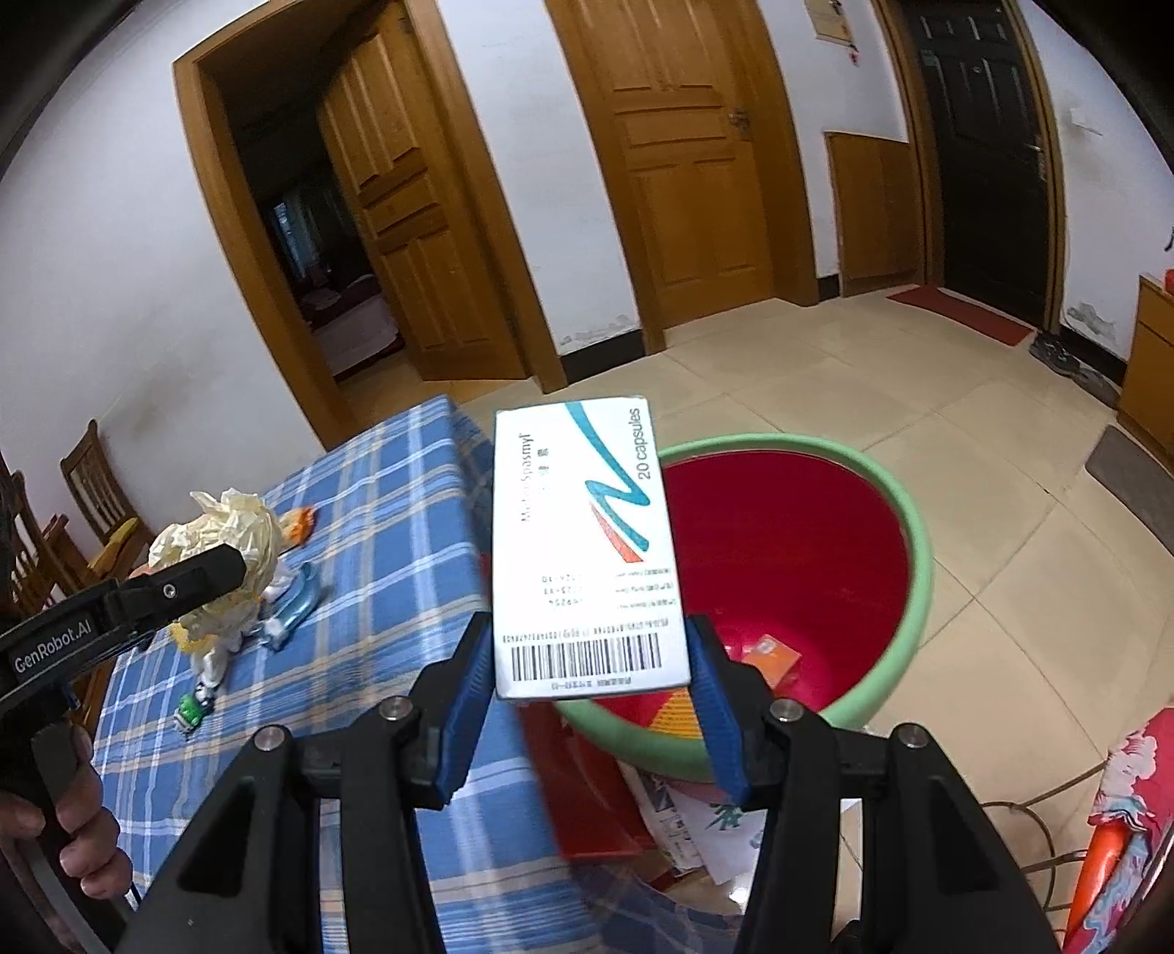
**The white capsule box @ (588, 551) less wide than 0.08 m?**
yes

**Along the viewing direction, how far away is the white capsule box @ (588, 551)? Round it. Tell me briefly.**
The white capsule box @ (588, 551) lies at roughly 0.12 m from the camera.

